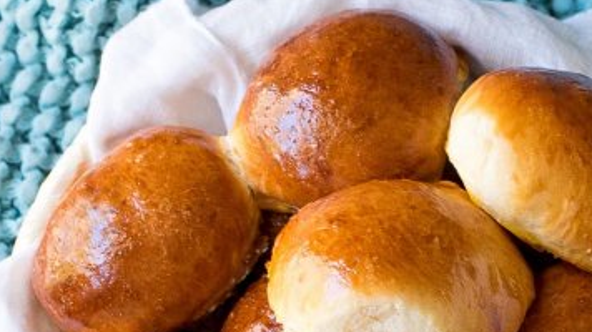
Q1. From the camera's point of view, is the bread roll at (x=398, y=284) more than 0.3 meters away?
A: No
B: Yes
A1. B

Q2. From the camera, how far is pixel (x=10, y=297)?
A: 1.244 meters
B: 0.726 meters
C: 2.131 meters
D: 0.424 meters
A2. B

Q3. From the camera, how far is pixel (x=253, y=191)?
A: 0.716 meters
B: 2.361 meters
C: 4.287 meters
D: 1.300 meters
A3. A

Q4. What's the range from the camera to pixel (x=379, y=233)?
A: 0.198 meters
B: 0.357 meters
C: 1.165 meters
D: 0.645 meters
A4. D

Q5. Depth estimate for pixel (x=243, y=34), please.
A: 0.750 meters
B: 0.490 meters
C: 0.320 meters
D: 1.149 meters
A5. A

Q6. Distance from pixel (x=379, y=233) to the bread roll at (x=398, y=284)?
A: 0.032 meters
B: 0.020 meters
A6. B

